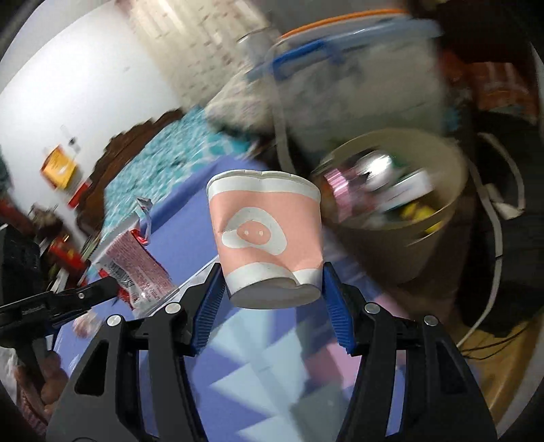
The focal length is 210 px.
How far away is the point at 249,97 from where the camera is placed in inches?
21.47

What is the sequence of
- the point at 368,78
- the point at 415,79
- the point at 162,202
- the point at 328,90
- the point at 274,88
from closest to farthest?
the point at 415,79 → the point at 368,78 → the point at 328,90 → the point at 274,88 → the point at 162,202

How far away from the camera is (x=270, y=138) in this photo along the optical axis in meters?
0.68

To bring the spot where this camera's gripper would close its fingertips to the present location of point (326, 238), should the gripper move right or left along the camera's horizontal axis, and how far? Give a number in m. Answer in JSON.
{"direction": "right", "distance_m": 0.048}

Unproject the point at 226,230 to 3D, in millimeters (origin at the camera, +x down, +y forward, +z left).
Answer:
(6, 106, 23)

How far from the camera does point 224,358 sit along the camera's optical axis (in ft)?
0.48

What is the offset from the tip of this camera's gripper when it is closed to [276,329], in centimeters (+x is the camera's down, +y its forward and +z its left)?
(4.9, 1.7, -0.3)

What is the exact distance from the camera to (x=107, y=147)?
65.47 inches

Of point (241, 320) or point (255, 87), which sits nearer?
point (241, 320)

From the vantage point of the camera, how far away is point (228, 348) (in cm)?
15.3

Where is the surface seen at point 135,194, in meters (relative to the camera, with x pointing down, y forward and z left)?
(-0.173, 1.261, 0.962)

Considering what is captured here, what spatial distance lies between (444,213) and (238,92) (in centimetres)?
61.7

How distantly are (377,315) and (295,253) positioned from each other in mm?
53

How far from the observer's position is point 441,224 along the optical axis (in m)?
0.19

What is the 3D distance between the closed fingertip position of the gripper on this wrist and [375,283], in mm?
74

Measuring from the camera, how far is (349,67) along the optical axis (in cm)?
27.4

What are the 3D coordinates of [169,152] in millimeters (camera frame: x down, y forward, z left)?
(-567, 1575, 869)

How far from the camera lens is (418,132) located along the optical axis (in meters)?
0.25

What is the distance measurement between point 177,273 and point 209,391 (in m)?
0.19

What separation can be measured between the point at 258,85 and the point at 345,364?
2.152 feet

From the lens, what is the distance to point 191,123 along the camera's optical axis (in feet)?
5.92

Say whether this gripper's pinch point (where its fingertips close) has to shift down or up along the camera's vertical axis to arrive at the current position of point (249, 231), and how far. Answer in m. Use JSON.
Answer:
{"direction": "up", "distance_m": 0.030}

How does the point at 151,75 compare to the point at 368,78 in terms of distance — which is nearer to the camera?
the point at 368,78

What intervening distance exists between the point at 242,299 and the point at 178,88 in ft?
8.56

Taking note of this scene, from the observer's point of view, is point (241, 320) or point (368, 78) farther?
point (368, 78)

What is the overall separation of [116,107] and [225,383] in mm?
2642

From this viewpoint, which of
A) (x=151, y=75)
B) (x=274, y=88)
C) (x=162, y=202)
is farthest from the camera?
(x=151, y=75)
